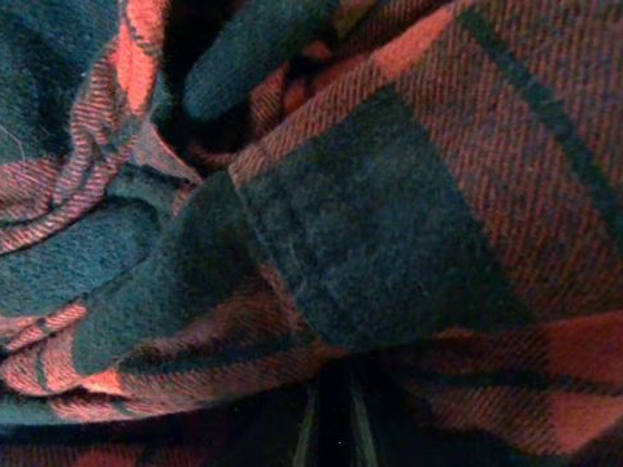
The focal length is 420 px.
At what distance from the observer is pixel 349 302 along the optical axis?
71 mm

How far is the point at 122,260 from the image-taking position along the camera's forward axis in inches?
3.60

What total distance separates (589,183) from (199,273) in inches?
2.66

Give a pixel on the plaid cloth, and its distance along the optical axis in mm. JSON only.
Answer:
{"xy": [417, 222], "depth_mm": 69}

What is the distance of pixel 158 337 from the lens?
3.35 inches

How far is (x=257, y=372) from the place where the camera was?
8.1cm

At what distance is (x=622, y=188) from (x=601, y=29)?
0.024m

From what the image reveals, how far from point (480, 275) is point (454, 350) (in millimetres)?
17

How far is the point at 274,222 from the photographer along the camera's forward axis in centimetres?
7.4

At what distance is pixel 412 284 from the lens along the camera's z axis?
0.070m

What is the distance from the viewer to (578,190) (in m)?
0.062

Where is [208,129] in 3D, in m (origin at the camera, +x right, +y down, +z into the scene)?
(-0.021, -0.022, 0.088)

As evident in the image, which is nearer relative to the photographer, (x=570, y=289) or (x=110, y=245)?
(x=570, y=289)

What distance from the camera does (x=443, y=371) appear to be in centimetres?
7.6

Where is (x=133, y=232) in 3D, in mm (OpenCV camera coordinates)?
(-37, 0, 91)
